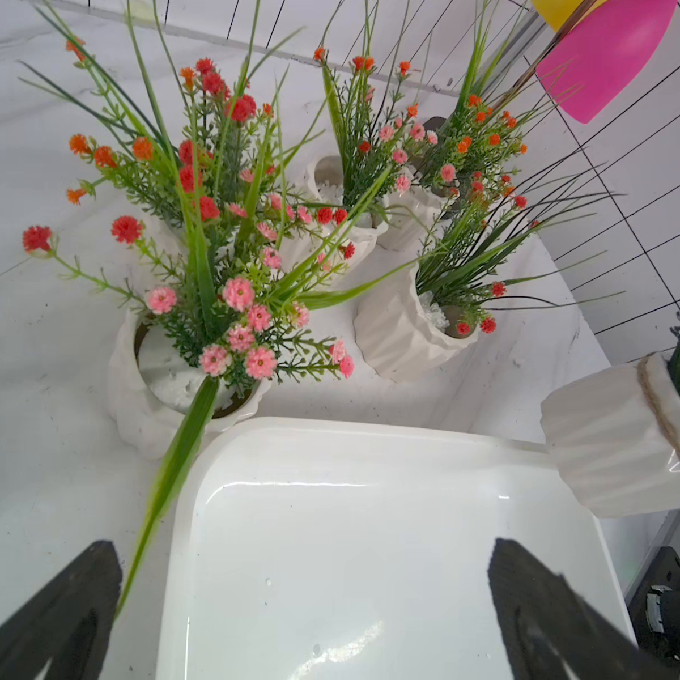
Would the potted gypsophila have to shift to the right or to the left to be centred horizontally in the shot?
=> Left.
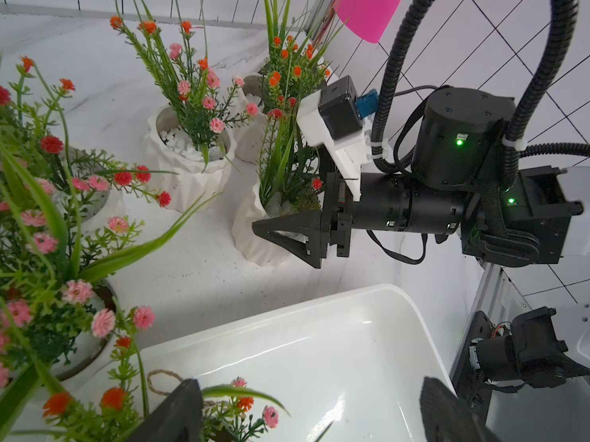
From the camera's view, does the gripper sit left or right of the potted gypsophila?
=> Right.
